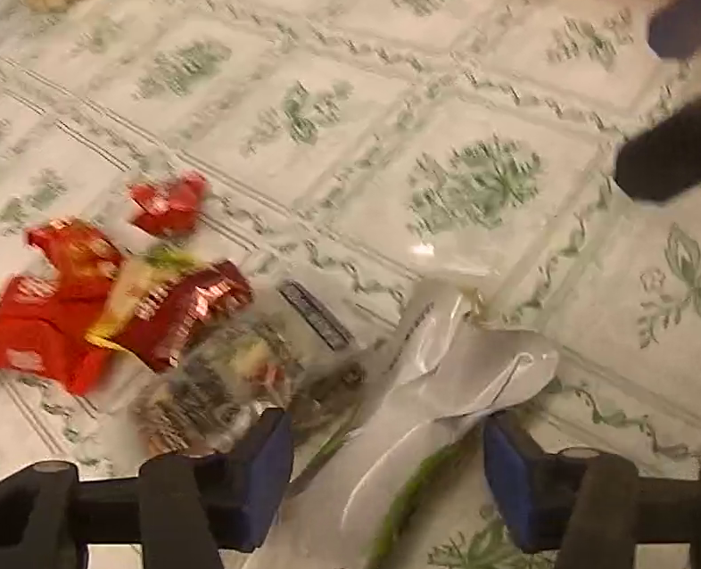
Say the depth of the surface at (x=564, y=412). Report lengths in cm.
17.5 centimetres.
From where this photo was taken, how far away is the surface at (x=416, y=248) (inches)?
8.7 inches.
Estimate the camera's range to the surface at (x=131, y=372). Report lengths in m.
0.220 metres.
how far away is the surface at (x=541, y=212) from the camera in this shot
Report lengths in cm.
21.6 centimetres.
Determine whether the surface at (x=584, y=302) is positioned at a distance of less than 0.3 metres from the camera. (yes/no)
Yes.
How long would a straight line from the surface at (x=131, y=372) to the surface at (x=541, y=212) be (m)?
0.150 metres.
